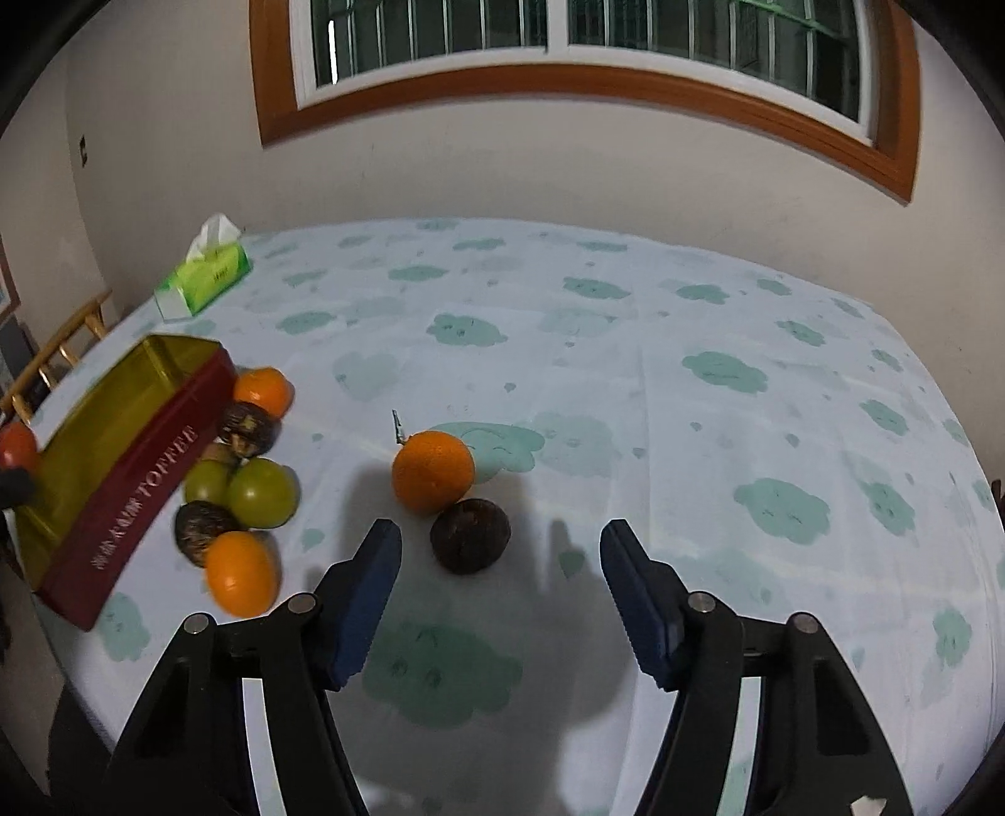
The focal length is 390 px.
A tight bounding box around the dark brown fruit at (469, 536) must grow to also include the green tissue pack. Which side edge has to be pushed outward, the right or left one?
Answer: left
If the screen darkens row by row starting at the bottom, which of the green tissue pack or the dark brown fruit at (469, 536) goes dark first?
Answer: the dark brown fruit
For a time-of-flight sensor at the lens, would the orange at (434, 466) or the green tissue pack return its echo earlier? Answer the green tissue pack or the orange at (434, 466).
Answer: the orange
If this image were a map with north pointing up, which of the green tissue pack or the orange at (434, 466) would lie further north?
Answer: the green tissue pack
Assuming identical actual sizes, which would cover more pixels: the green tissue pack or the dark brown fruit at (469, 536)?
Answer: the dark brown fruit
If the gripper drifted off the green tissue pack and ended up over the orange at (434, 466), which way did it drift, left or right?
Answer: right
